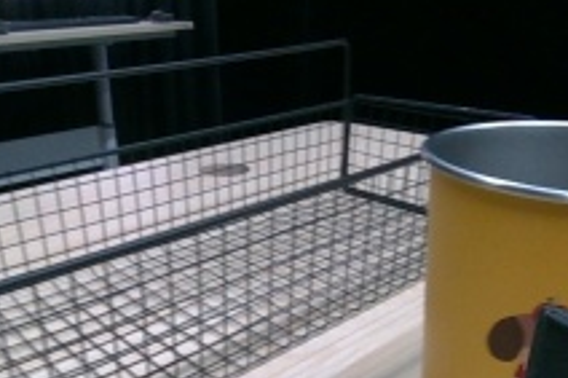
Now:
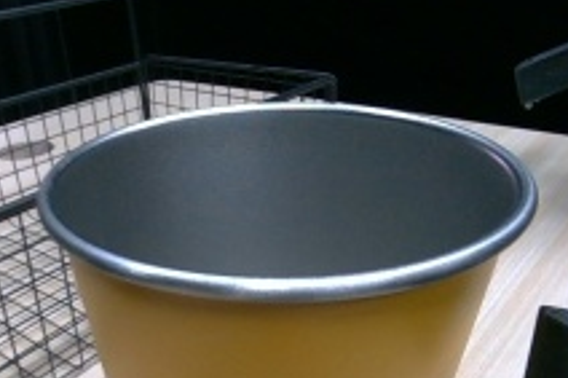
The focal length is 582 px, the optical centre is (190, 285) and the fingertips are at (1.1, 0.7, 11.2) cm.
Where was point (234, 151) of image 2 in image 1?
[532, 153]
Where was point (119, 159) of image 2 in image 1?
[453, 147]
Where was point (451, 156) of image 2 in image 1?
out of view
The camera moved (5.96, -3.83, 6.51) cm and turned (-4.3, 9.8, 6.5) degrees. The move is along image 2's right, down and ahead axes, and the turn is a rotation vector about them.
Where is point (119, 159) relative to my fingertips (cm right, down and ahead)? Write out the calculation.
In image 1: (453, 147)
Lens distortion: small
Corrected for the turn = (453, 147) rotated by (4.3, -9.8, -6.5) degrees = (326, 87)
Parallax in x = 326 - 119 = 207 px
Pixels from centre = 326 - 190 = 136 px
Depth = (focal length · move right - pixels from centre · move ahead) / parallax = (582 · 5.96 - 136 · 6.51) / 207 = (3468.72 - 885.36) / 207 = 2583.36 / 207 = 12.5 cm
Right of the camera = (x - centre x) · depth / focal length = (119 - 190) · 12.5 / 582 = -1.5 cm
Down from the camera = (y - centre y) · depth / focal length = (159 - 285) · 12.5 / 582 = -2.7 cm
From the fingertips = (right, down, depth) - fingertips = (-1.5, -2.7, 12.5) - (1.1, 0.7, 11.2) = (-2.6, -3.4, 1.3) cm
Would closing now pinch that exact spot? no
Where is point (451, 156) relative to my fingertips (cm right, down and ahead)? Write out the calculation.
In image 1: out of view, so can't triangulate
Depth by eye ≈ 12.1 cm
Right of the camera = (x - centre x) · depth / focal length = (451 - 190) · 12.1 / 582 = 5.4 cm
Down from the camera = (y - centre y) · depth / focal length = (156 - 285) · 12.1 / 582 = -2.7 cm
From the fingertips = (right, down, depth) - fingertips = (5.4, -2.7, 12.1) - (1.1, 0.7, 11.2) = (4.3, -3.4, 0.9) cm
Would closing now pinch that exact spot? no
